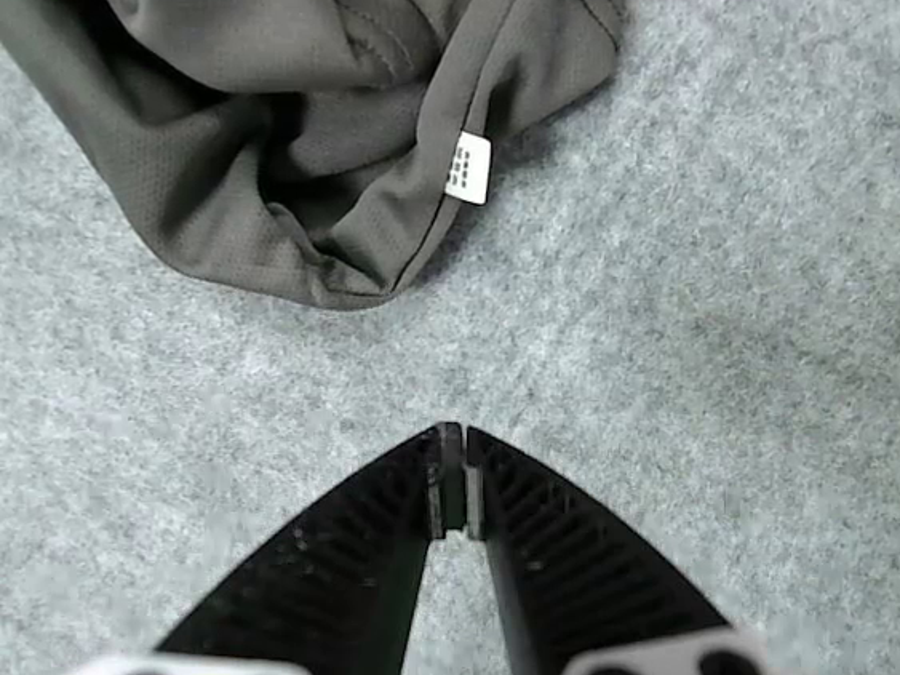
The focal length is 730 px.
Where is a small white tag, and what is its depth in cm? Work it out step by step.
Position in the image: (467, 167)
Edge pixels: (463, 201), (481, 138)
Apparent span = sqrt((481 - 463)^2 + (201 - 138)^2) = 66 px
Real span: about 1.5 cm
Distance = focal length * real span / apparent span = 730 * 1.5 / 66 = 16.6 cm
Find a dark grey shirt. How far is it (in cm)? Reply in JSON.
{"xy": [322, 111], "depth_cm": 18.8}
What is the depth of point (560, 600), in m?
0.089
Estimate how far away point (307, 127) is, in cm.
18.9
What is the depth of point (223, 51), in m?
0.150
